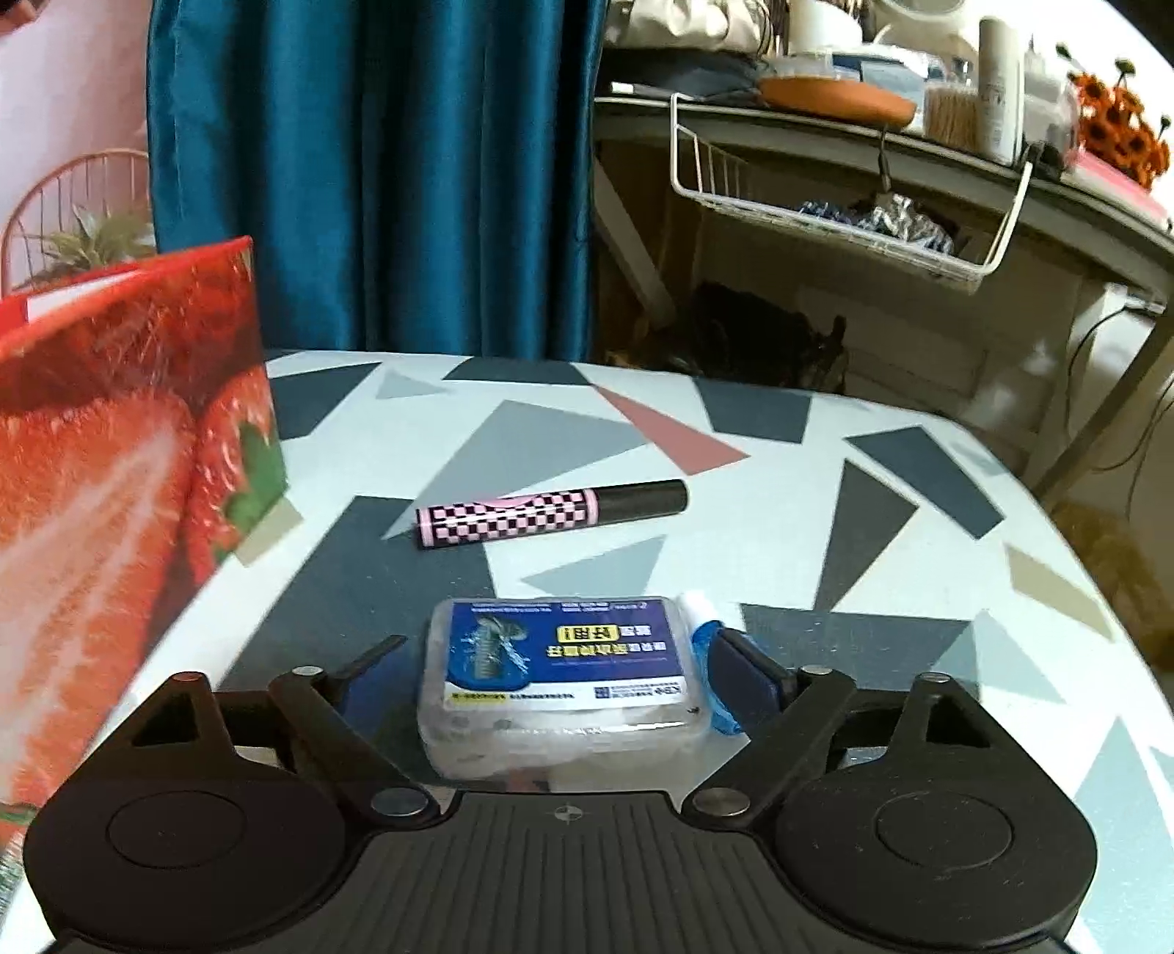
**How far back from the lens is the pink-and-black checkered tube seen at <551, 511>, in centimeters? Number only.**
24.0

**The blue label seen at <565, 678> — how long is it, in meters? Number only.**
0.066

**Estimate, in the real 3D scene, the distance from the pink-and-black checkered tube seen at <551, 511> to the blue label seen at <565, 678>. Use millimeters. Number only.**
104

